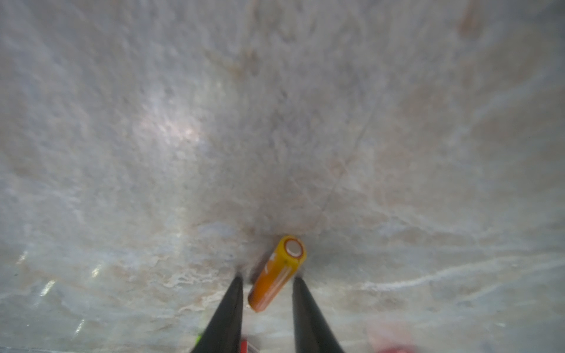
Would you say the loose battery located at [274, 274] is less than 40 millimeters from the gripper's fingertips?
yes
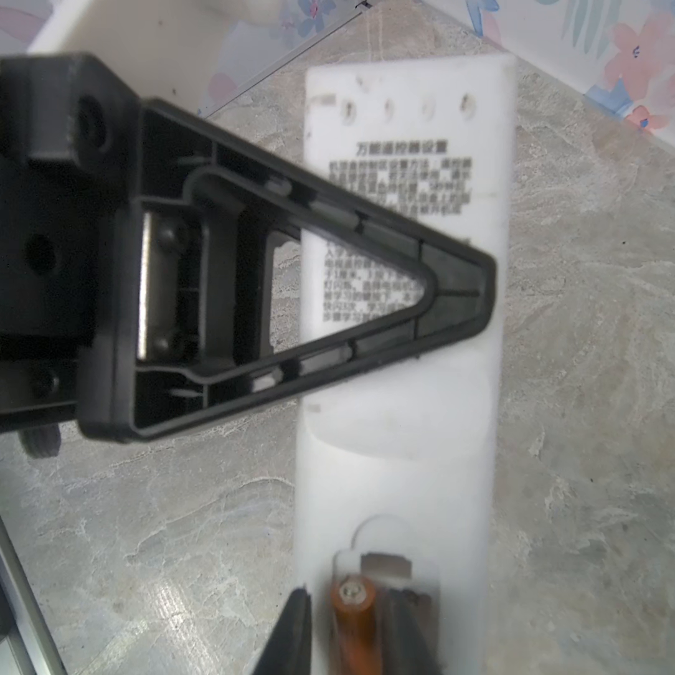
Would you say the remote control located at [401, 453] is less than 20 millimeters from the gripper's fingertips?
no
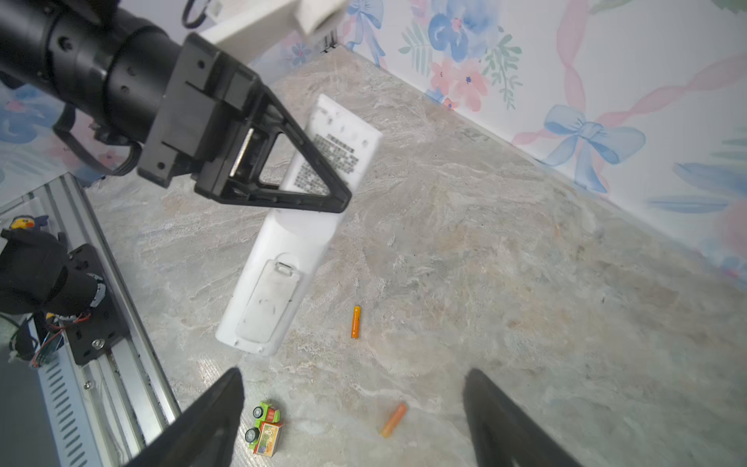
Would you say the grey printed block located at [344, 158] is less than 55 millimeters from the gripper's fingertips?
no
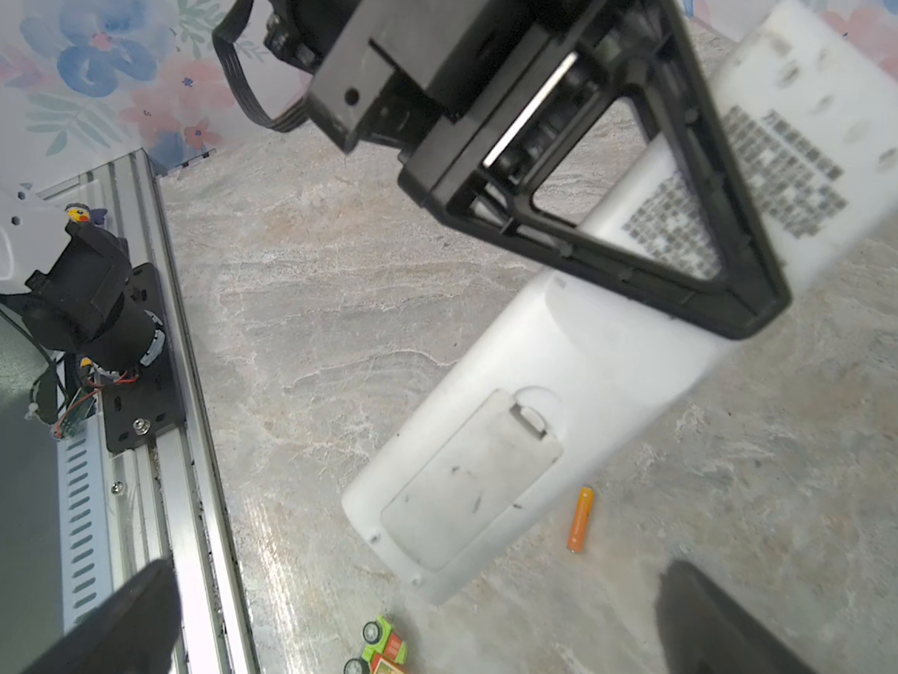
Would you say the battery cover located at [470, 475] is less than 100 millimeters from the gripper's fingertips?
yes
